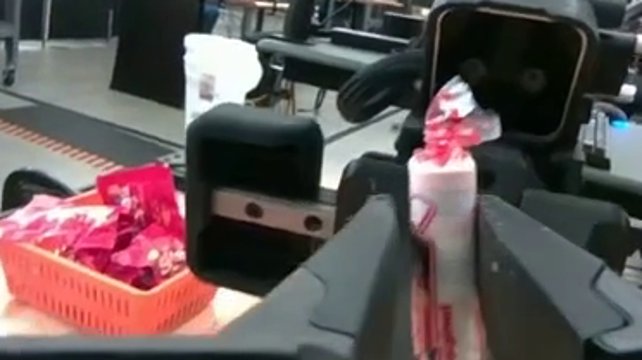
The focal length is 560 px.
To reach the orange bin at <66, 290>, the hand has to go left.
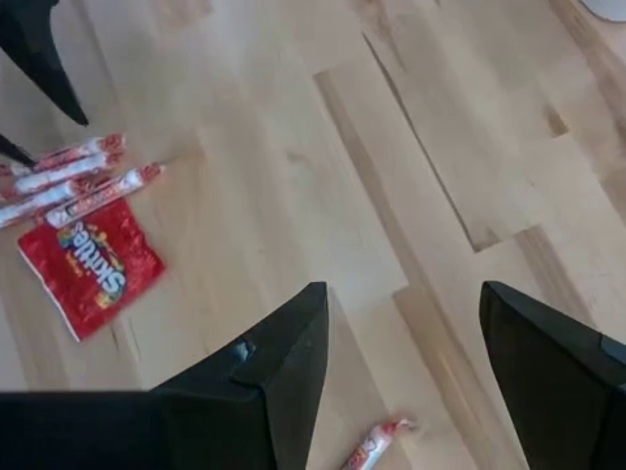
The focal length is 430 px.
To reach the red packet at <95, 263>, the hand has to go left.
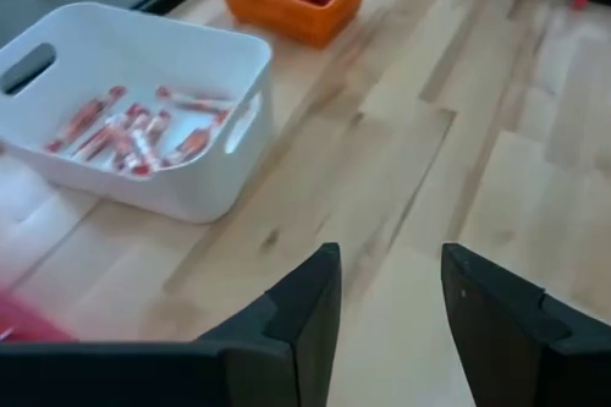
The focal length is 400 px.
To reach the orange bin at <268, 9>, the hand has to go left.
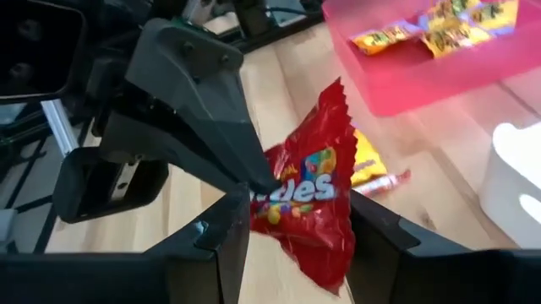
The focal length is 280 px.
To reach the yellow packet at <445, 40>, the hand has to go right.
